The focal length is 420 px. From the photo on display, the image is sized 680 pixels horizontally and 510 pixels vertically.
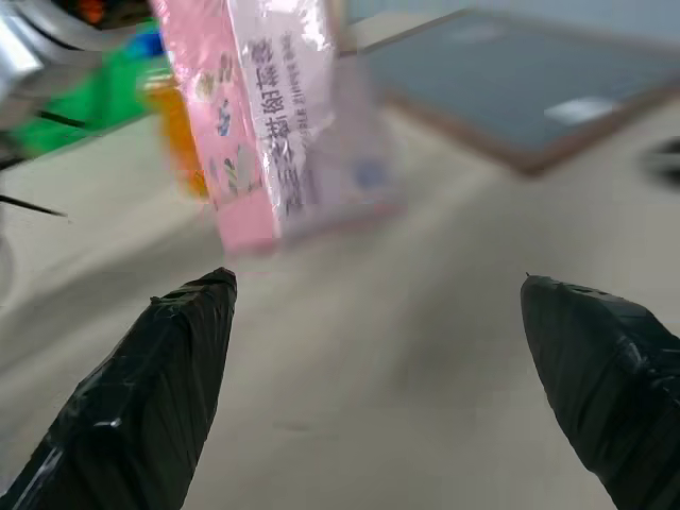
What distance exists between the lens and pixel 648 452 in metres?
0.06

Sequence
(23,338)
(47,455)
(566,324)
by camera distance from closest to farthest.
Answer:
1. (47,455)
2. (566,324)
3. (23,338)

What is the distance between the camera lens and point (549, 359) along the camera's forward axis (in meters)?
0.09

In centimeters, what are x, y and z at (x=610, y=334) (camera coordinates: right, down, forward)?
(4.5, 1.3, 6.8)

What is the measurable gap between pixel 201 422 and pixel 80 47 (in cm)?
23.9

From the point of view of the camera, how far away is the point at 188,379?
71 mm

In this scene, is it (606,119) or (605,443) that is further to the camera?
(606,119)

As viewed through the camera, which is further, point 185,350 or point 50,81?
point 50,81

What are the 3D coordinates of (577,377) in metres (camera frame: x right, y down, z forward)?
(0.044, 0.022, 0.076)

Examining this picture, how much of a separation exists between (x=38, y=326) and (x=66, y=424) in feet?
1.15

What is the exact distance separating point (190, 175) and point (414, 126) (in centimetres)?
23.4

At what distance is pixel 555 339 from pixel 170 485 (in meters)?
0.08

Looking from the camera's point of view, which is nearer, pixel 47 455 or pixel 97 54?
pixel 47 455

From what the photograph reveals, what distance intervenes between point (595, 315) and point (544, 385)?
0.02m

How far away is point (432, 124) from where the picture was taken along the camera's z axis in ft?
1.42

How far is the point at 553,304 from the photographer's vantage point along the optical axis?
3.39 inches

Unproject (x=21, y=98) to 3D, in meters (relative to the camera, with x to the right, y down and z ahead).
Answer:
(-0.189, -0.096, 0.249)

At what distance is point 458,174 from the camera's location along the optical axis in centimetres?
38.5

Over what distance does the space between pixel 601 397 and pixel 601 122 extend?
40.8 centimetres

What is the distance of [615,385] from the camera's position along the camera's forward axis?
0.216ft

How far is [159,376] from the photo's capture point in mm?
62

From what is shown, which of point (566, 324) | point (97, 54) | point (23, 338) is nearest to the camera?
point (566, 324)

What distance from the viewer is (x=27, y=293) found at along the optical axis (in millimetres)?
371
